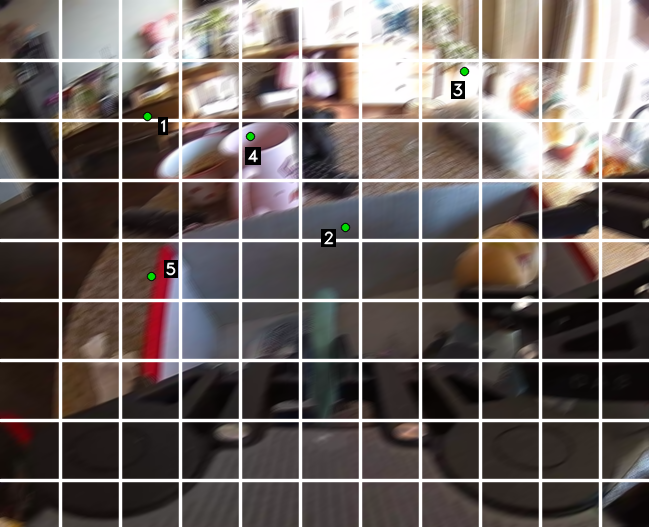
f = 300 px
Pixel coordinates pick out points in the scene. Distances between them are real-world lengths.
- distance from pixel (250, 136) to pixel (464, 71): 1.486 meters.
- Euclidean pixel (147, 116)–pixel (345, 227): 1.809 meters.
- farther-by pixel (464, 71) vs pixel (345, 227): 0.997 meters.
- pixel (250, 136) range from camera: 0.327 meters.
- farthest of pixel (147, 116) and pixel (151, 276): Pixel (147, 116).
